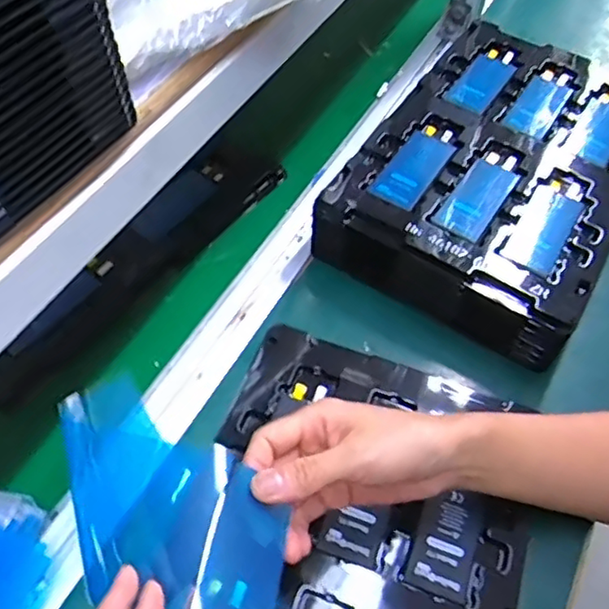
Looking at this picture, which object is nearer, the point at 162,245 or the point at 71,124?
the point at 71,124

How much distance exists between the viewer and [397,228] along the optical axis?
501 millimetres

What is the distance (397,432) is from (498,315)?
172 millimetres

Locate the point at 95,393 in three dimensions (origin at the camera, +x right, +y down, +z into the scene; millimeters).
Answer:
(-143, 62, 439)

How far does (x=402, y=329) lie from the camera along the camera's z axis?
1.741ft

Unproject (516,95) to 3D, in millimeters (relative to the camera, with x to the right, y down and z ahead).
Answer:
(206, -203, 592)

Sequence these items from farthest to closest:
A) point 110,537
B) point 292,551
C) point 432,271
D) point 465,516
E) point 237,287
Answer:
point 237,287, point 432,271, point 465,516, point 110,537, point 292,551

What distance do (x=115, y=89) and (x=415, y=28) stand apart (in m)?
0.53

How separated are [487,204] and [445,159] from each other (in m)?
0.06

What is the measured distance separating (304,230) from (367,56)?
28.3cm

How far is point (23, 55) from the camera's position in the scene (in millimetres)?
260

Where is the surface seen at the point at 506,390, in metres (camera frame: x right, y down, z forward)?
(0.161, 0.069, 0.489)

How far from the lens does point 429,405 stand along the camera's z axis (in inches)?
18.82

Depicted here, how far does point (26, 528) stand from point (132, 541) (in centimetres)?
8.8

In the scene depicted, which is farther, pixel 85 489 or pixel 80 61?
pixel 85 489

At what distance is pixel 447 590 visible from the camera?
0.41 m

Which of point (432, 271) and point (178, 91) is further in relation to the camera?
point (432, 271)

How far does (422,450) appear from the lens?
1.171 feet

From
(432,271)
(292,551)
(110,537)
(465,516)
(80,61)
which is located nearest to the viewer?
(80,61)

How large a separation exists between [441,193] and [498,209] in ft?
0.17

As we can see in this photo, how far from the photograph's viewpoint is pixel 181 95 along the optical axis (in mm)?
369

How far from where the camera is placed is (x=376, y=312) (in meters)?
0.54

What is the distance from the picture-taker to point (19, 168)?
284 mm
